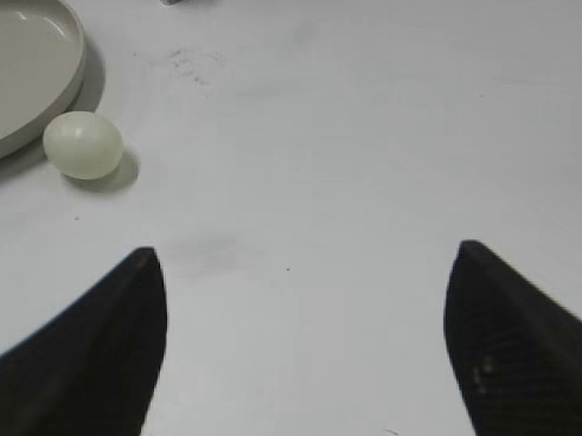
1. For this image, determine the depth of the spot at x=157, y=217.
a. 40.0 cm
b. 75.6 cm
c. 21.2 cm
a. 40.0 cm
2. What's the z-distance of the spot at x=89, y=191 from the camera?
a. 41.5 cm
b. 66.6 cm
a. 41.5 cm
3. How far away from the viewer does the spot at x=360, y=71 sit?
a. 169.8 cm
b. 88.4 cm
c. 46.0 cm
c. 46.0 cm
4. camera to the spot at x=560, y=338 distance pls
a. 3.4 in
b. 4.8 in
a. 3.4 in
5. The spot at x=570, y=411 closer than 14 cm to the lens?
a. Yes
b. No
a. Yes
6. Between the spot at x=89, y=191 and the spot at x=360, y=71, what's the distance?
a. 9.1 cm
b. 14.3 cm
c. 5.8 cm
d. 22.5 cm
d. 22.5 cm
